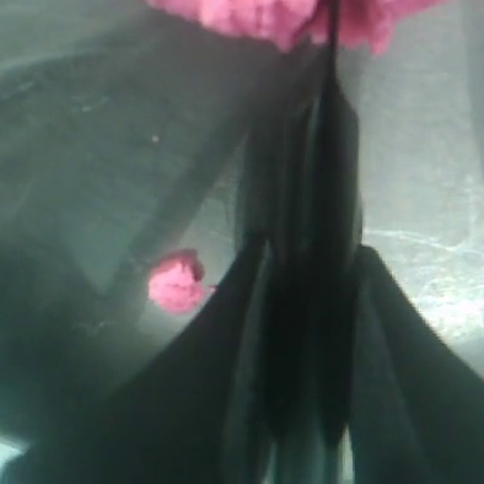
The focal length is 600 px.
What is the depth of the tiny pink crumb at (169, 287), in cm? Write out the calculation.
True size: about 1.1 cm
Endpoints: (149, 297), (202, 271)
Apparent size = sqrt((202 - 149)^2 + (297 - 271)^2) = 59 px
Depth = focal length * true size / apparent size = 600 * 1.1 / 59 = 11.2 cm
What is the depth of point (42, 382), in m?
0.119
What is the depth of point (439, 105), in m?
0.111
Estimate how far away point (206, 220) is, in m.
0.112
